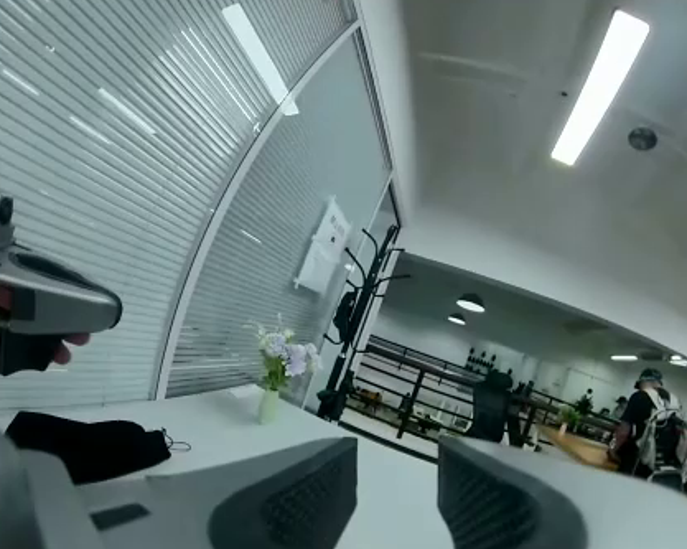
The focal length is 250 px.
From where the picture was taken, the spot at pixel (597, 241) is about 2.01 metres away.
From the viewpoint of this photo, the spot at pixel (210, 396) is 0.80 metres away.
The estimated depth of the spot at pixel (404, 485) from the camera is 0.56 metres.
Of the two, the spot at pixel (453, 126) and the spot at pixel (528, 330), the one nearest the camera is the spot at pixel (453, 126).
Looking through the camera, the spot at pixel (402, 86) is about 1.50 metres away.
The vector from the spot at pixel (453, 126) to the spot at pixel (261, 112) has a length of 2.44 metres.
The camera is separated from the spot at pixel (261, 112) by 0.77 metres.
